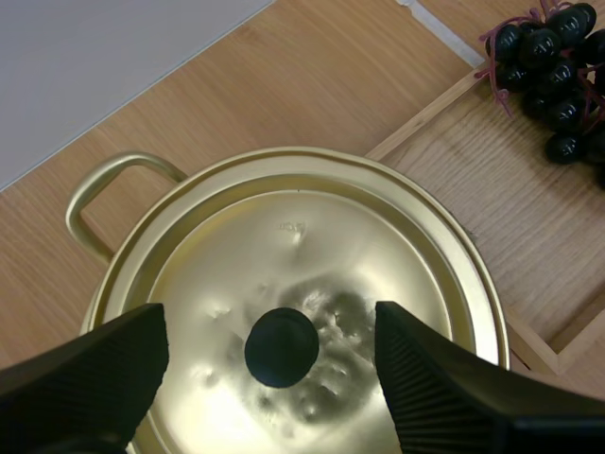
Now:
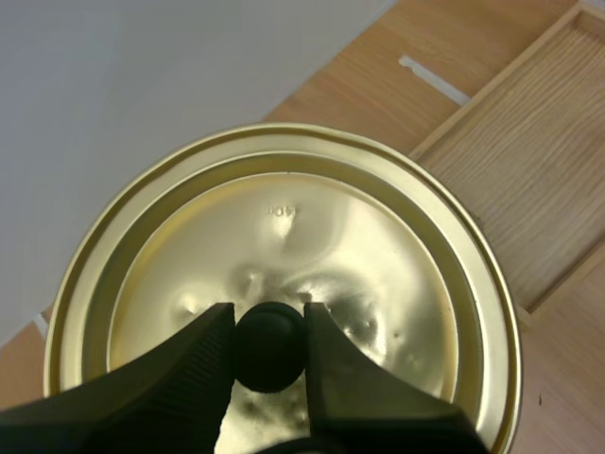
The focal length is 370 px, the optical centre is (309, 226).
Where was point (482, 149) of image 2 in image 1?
[498, 127]
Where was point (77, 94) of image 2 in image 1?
out of view
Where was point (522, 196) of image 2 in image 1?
[545, 193]
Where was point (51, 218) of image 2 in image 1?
out of view
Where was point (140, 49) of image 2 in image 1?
out of view
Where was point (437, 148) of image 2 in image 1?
[441, 119]
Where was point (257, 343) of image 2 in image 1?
moved
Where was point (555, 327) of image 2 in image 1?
[575, 367]
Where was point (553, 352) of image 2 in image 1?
hidden
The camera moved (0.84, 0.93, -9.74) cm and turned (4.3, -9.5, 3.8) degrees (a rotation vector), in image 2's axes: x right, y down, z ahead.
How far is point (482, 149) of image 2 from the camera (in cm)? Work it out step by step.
Same point in image 1: (498, 127)
Lens distortion: small
Corrected for the turn = (498, 127) rotated by (-4.3, 9.5, -3.8) degrees = (571, 132)
Shift in x = 571 - 482 = 89 px
Pixels from centre = 571 - 309 = 262 px
Depth = (focal length · move right - pixels from centre · move ahead) / shift = (370 · 0.84 - 262 · (-9.74)) / 89 = (310.8 - (-2551.88)) / 89 = 2862.68 / 89 = 32.2 cm
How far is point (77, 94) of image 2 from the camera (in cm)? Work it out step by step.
Same point in image 1: out of view, so can't triangulate
Depth by eye ≈ 45.1 cm
